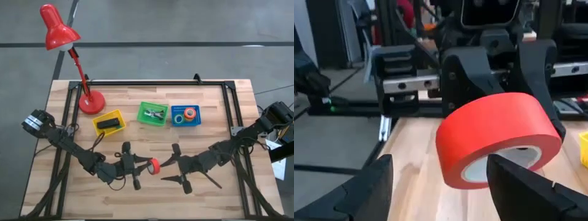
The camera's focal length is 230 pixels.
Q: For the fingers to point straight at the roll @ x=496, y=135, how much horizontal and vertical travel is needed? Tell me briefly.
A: 0.021m to the right and 0.018m up to line up with the roll @ x=496, y=135.
